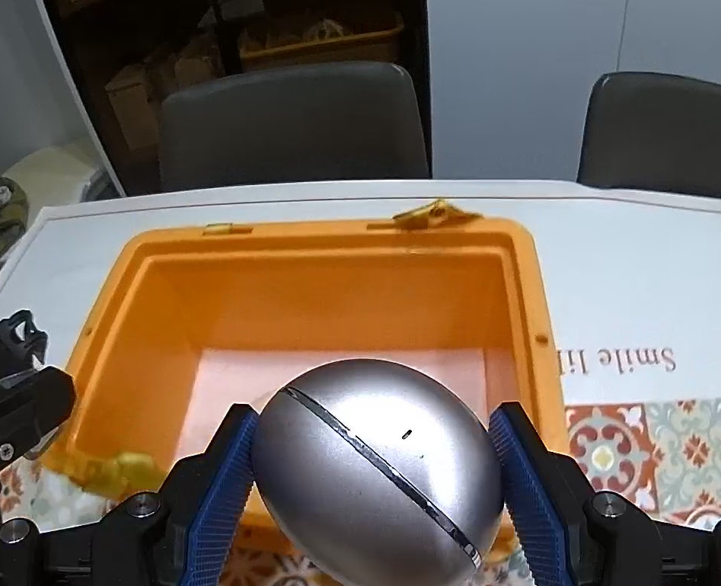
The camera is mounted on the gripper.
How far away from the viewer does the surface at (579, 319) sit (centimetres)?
Roughly 41.2 cm.
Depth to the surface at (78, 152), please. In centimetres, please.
It's roughly 133.2 cm from the lens.
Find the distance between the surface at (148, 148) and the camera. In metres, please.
1.164 m, roughly.
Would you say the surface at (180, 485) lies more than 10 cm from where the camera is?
nope
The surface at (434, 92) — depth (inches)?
That's 33.6 in.
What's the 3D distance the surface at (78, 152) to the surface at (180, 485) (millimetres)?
Around 1638 mm, point to point.
